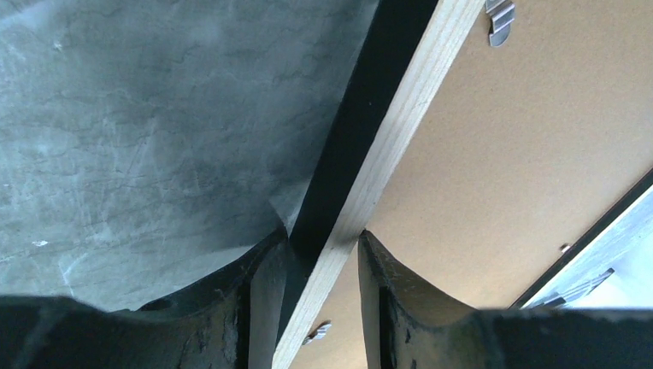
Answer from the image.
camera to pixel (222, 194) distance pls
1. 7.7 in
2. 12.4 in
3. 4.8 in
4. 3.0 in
3.
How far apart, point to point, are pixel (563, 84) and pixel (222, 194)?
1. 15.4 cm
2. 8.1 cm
1.
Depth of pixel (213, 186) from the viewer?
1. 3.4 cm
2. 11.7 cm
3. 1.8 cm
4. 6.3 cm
2.
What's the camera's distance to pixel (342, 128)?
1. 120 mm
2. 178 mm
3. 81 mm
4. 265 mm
1.
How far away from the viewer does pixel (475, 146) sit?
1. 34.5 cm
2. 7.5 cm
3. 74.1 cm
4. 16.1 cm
4.
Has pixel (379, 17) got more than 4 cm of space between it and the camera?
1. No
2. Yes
2.
